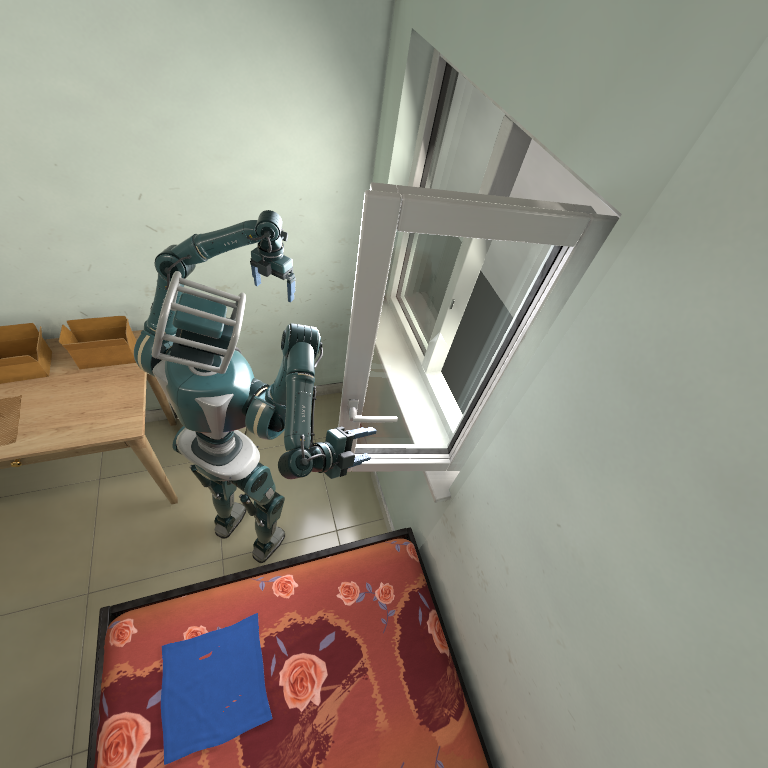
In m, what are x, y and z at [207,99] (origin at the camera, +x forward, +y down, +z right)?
(1.405, -0.958, -0.595)

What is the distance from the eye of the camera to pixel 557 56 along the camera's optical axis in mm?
761

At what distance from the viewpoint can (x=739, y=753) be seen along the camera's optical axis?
24.66 inches

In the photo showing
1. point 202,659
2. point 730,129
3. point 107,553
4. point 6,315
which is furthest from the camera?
point 107,553

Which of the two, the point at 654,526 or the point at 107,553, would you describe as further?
the point at 107,553

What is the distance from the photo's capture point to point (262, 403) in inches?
45.95

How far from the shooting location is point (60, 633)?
6.142ft

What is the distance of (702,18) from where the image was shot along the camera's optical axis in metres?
0.533

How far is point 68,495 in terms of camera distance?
2.241 meters

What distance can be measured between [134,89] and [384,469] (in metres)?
1.477

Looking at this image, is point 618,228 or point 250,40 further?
point 250,40

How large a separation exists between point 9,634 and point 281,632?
1337 millimetres

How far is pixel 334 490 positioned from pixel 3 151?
2019mm

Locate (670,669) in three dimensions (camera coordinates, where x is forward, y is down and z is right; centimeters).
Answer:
(72.1, 49.4, 49.5)

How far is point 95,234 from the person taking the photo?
1.636 m

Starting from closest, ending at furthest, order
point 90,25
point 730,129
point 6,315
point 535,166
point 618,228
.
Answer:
point 730,129 < point 618,228 < point 90,25 < point 6,315 < point 535,166

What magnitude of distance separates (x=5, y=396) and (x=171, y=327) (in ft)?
3.437

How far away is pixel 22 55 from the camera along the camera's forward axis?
1.196 meters

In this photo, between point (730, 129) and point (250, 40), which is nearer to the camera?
point (730, 129)

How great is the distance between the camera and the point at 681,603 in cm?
68.2

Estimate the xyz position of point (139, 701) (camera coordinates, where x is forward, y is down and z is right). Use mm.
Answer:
(1348, 1027, -790)

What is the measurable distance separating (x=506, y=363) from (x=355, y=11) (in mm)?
1245

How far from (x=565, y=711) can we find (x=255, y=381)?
3.889 feet
